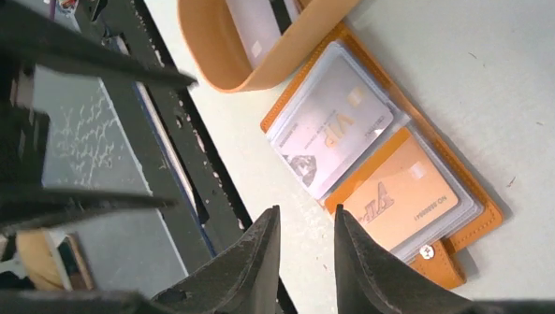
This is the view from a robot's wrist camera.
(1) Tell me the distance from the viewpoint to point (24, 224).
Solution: It's roughly 16.4 cm from the lens.
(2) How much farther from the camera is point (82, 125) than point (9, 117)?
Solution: It's 38.4 cm deeper.
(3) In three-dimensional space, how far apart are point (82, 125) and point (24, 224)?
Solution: approx 45.4 cm
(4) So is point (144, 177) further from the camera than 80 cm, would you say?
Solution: Nope
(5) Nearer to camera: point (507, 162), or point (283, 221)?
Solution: Point (507, 162) is closer.
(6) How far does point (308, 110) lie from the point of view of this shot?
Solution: Roughly 27.4 cm.
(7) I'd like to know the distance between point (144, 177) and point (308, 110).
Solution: It comes to 27.2 cm.
